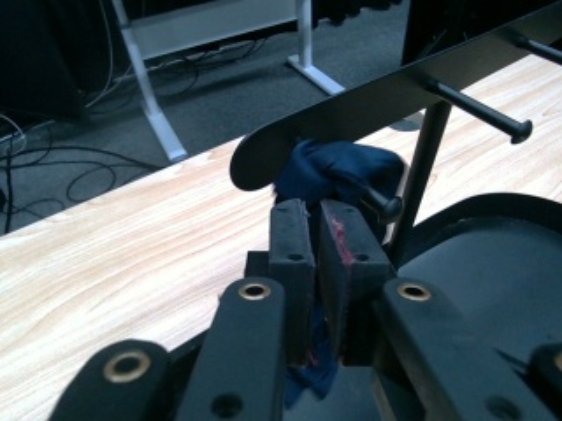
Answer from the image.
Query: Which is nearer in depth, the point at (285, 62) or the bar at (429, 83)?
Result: The bar at (429, 83) sits closer.
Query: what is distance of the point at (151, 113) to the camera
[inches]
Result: 61.4 inches.
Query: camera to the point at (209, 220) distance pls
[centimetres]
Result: Maybe 36.0 centimetres.
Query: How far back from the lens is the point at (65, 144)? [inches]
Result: It's 60.2 inches away.
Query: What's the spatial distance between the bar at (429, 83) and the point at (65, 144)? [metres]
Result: Roughly 1.680 metres in a straight line.
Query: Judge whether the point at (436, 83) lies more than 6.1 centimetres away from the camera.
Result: yes
